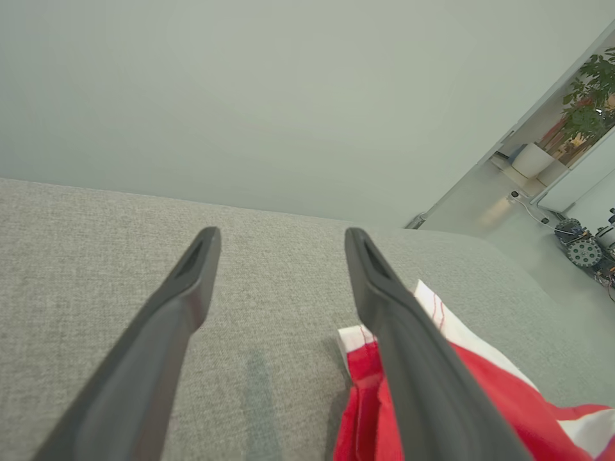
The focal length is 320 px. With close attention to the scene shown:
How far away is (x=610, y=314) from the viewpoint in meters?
2.004

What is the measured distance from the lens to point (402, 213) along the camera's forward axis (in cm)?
76.2

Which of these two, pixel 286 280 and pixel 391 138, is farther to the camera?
pixel 391 138

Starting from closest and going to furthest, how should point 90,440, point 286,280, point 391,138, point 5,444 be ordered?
point 90,440, point 5,444, point 286,280, point 391,138

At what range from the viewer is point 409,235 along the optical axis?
38.1 cm

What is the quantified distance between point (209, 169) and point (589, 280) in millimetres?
2792

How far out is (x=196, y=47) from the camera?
34.4 centimetres

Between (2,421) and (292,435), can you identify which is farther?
(292,435)

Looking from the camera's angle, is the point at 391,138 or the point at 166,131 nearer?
the point at 166,131

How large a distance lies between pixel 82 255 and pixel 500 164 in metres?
4.404

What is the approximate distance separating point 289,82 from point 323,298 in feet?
1.104

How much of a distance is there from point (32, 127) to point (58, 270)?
339 mm

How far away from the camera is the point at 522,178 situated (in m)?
3.722

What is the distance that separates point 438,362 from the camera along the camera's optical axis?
0.065 meters

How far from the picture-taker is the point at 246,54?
373 mm

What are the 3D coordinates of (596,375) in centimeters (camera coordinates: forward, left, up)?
(35.6, -30.9, -15.5)

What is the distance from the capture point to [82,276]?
121 mm

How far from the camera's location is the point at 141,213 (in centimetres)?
17.2

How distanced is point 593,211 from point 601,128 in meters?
1.250

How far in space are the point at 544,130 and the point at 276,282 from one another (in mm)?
4708

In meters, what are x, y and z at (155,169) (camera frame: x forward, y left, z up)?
(0.434, 0.223, 0.089)

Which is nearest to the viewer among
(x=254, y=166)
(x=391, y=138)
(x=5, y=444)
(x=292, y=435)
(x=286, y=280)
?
(x=5, y=444)

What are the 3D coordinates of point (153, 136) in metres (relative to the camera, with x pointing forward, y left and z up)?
(0.399, 0.208, 0.127)
